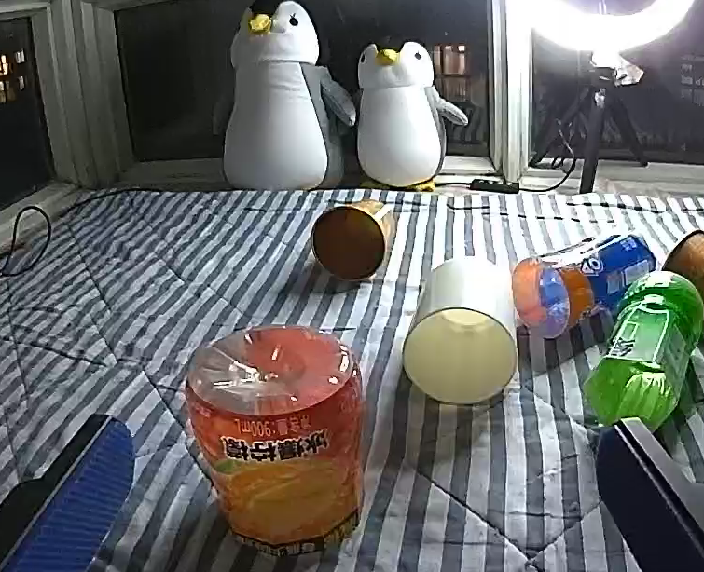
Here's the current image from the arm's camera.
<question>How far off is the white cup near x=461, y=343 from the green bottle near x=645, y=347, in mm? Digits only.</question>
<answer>120</answer>
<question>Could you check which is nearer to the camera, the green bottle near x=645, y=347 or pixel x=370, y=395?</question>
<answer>green bottle near x=645, y=347</answer>
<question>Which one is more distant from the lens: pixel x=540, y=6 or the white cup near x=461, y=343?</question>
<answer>pixel x=540, y=6</answer>
